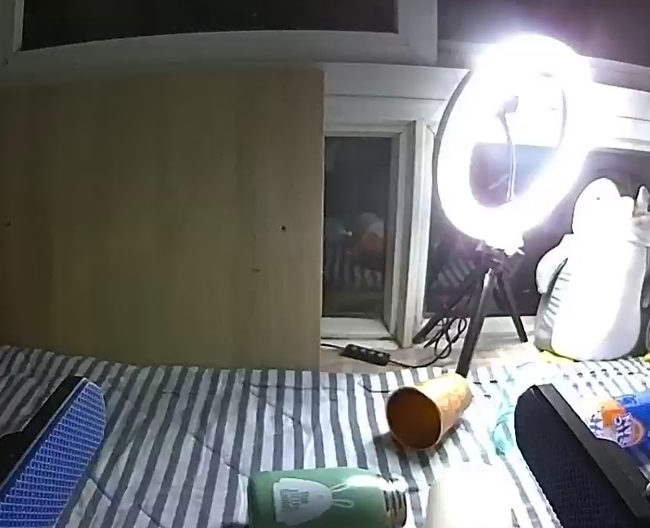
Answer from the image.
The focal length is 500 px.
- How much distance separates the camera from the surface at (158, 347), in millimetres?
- 687 millimetres.
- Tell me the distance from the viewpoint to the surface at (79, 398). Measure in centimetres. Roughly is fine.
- 10 centimetres.
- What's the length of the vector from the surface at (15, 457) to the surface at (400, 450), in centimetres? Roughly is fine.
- 51 centimetres.
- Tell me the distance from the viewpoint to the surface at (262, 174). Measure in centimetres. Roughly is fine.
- 66 centimetres.
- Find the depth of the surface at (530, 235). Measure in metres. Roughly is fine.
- 0.79 metres.
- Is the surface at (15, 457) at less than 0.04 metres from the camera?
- No.
